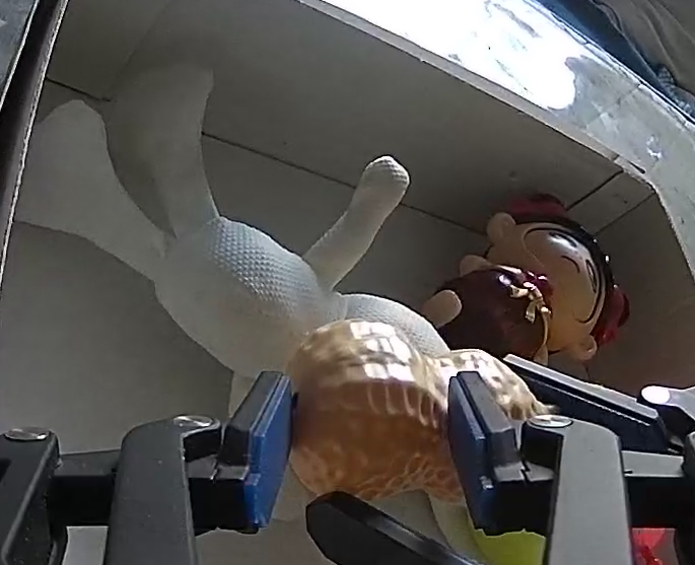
farther one between the spot at (x=189, y=138) and the spot at (x=26, y=46): the spot at (x=189, y=138)
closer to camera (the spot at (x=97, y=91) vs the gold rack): not in the image
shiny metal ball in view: no
the tan peanut-shaped toy camera depth: 15 cm
